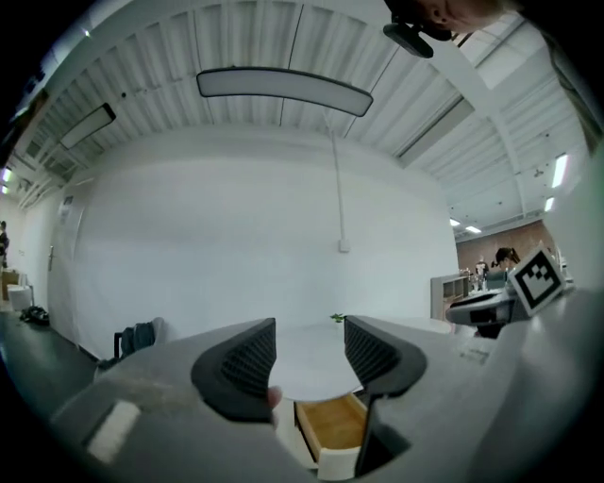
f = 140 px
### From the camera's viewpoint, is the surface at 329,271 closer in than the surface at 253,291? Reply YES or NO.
NO

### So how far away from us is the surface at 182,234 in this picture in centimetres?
80.2

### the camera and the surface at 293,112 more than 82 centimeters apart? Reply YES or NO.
YES

